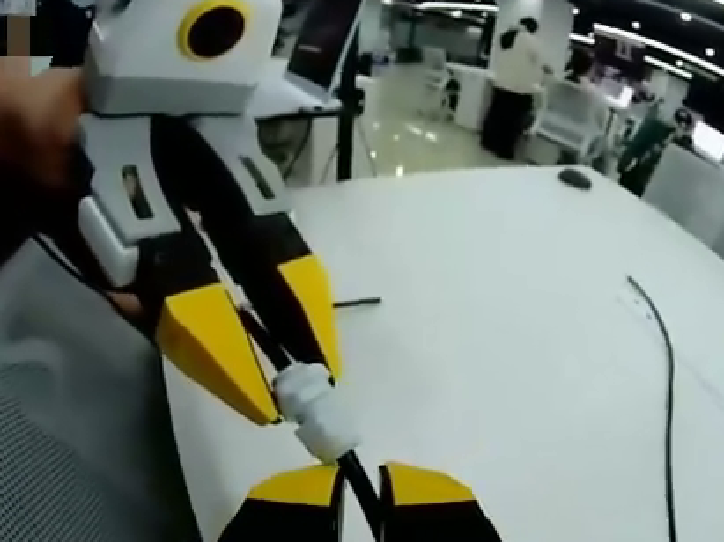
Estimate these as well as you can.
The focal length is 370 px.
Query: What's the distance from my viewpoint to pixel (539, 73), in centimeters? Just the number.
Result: 281.8
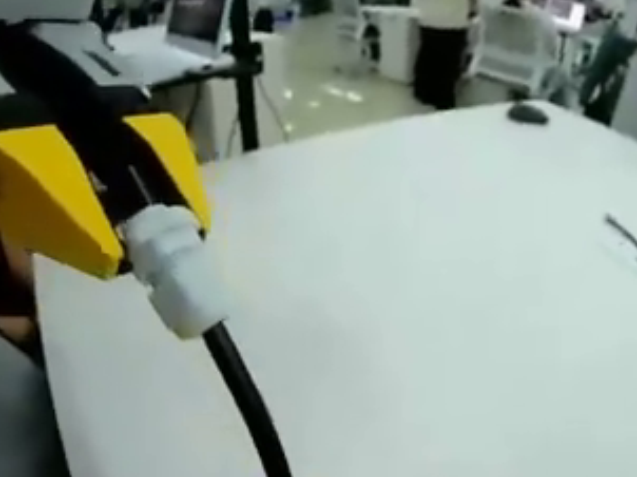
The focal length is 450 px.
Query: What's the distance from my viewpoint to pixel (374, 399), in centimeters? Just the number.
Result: 29.6
